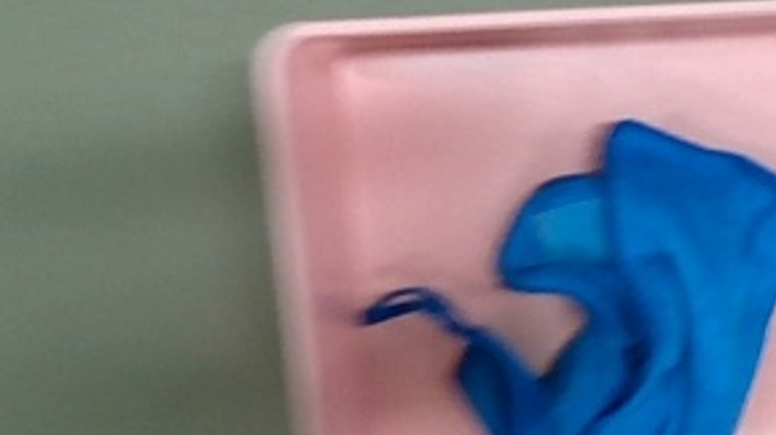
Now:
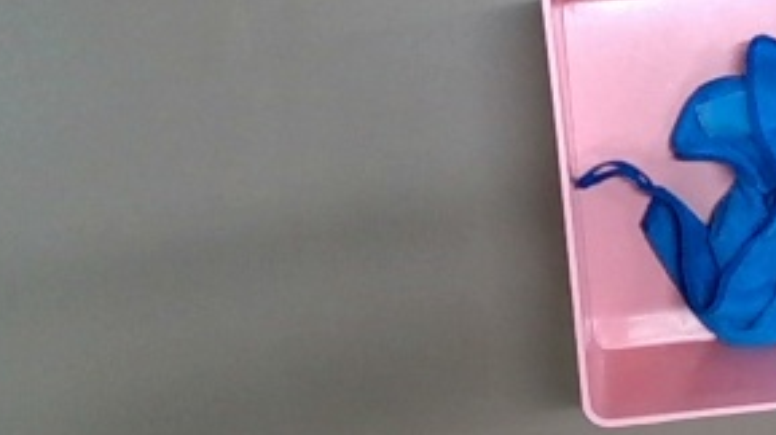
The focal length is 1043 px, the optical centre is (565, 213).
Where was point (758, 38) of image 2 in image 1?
[624, 124]
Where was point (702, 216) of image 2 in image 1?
[538, 369]
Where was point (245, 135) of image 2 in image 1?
out of view
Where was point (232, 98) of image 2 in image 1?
out of view
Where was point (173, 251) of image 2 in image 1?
out of view
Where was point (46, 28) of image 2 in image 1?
out of view
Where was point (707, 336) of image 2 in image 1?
out of view
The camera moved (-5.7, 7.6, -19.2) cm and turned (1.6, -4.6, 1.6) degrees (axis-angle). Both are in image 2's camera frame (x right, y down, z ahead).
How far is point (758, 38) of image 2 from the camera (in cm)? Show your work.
In image 1: (624, 124)
Lens distortion: small
With the camera's turn undone = (624, 124) rotated by (-1.6, 4.6, -1.6) degrees = (706, 150)
Parallax in y = 150 - 38 = 112 px
Pixels from centre = 150 - 213 = -63 px
Depth = (focal length * move down - pixels from centre * move ahead) / parallax = (1043 * 7.6 - (-63) * (-19.2)) / 112 = (7926.8 - 1209.6) / 112 = 6717.2 / 112 = 60.0 cm
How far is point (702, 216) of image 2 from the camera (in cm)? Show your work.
In image 1: (538, 369)
Lens distortion: small
With the camera's turn undone = (538, 369) rotated by (-1.6, 4.6, -1.6) degrees = (627, 399)
Parallax in y = 399 - 216 = 183 px
Pixels from centre = 399 - 213 = 186 px
Depth = (focal length * move down - pixels from centre * move ahead) / parallax = (1043 * 7.6 - 186 * (-19.2)) / 183 = (7926.8 - (-3571.2)) / 183 = 11498 / 183 = 62.8 cm
